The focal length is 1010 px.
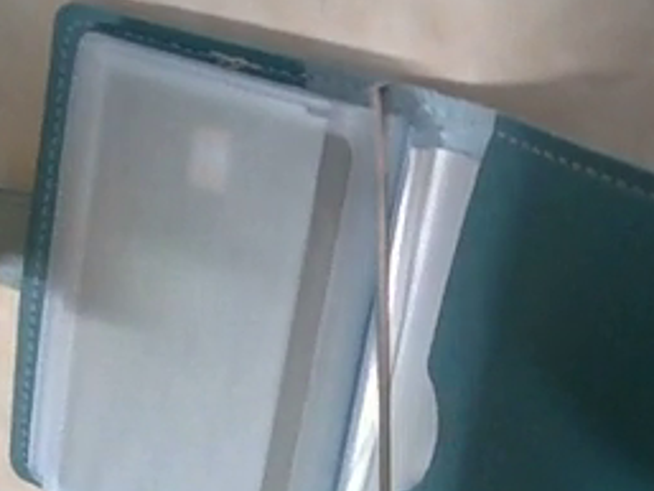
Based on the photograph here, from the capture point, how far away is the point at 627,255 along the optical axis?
0.141 metres

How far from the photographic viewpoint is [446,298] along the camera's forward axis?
0.153 metres

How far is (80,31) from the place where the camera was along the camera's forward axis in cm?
19.7

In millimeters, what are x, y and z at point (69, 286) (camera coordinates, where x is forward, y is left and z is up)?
(203, 51, -8)

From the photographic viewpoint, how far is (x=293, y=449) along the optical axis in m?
0.174

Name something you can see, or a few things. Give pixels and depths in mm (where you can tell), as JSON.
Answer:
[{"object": "card holder", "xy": [617, 367], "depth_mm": 142}, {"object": "thin leaf", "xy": [382, 339]}, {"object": "credit cards", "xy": [209, 339], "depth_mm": 181}]

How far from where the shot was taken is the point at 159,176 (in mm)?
182

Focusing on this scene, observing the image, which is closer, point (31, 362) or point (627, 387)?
point (627, 387)

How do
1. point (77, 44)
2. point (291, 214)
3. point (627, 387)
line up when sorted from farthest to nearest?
point (77, 44) > point (291, 214) > point (627, 387)

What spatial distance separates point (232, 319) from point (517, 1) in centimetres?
7.2

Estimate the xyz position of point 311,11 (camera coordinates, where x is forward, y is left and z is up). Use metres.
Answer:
(0.174, 0.003, 0.041)

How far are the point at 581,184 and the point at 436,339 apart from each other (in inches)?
1.28

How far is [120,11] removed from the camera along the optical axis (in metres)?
0.197

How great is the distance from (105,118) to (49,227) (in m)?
0.032

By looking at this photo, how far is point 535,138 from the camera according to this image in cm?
14.6

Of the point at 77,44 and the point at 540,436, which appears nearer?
the point at 540,436

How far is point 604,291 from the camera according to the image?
14.2cm
